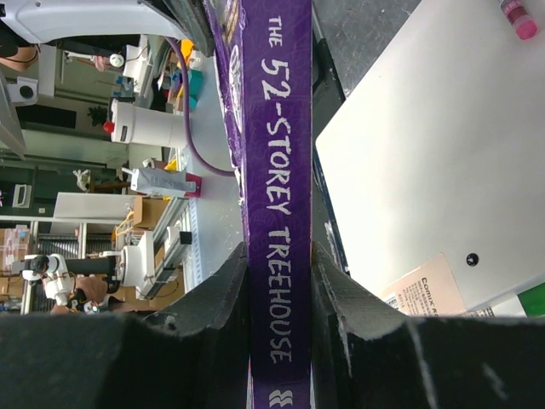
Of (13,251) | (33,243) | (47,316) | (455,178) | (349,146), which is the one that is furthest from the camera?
(33,243)

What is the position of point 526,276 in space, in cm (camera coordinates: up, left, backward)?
(-3.8, -13.4, -18.9)

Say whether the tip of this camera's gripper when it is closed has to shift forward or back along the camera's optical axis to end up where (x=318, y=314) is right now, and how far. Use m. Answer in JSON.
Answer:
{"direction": "back", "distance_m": 0.050}

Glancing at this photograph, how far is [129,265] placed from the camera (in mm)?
984

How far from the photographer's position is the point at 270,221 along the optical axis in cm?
10.9

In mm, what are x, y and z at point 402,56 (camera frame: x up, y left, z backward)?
(126, -111, -309)

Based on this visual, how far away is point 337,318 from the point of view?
2.86 inches

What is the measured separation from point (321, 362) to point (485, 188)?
17.8 centimetres

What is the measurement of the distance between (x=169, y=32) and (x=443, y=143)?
328 mm

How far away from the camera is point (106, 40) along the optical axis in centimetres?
128.7

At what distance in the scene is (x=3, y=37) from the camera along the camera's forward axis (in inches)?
16.23

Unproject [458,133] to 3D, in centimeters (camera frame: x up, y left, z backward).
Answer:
(4.8, -12.6, -24.4)

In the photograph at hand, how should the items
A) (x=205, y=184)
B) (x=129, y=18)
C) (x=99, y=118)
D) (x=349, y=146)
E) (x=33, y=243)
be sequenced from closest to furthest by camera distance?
(x=349, y=146) → (x=129, y=18) → (x=205, y=184) → (x=33, y=243) → (x=99, y=118)

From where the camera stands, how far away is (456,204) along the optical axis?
23.5 centimetres

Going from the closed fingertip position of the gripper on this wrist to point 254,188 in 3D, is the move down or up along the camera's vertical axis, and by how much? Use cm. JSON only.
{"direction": "up", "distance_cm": 2.2}

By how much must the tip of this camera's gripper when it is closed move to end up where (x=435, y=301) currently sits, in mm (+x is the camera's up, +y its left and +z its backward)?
(-45, -103, -85)

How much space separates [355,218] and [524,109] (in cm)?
15.5

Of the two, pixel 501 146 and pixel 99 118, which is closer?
pixel 501 146

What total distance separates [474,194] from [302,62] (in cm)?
17.6

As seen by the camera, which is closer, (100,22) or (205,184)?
(100,22)

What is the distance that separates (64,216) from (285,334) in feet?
12.798

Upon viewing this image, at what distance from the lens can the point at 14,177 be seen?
4.684m

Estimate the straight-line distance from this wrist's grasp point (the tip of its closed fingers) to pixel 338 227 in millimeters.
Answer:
207

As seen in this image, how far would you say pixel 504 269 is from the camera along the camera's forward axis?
19.9cm

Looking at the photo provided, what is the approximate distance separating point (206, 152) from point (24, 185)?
4944 mm

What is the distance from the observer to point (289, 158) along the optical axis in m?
0.105

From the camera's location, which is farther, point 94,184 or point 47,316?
point 94,184
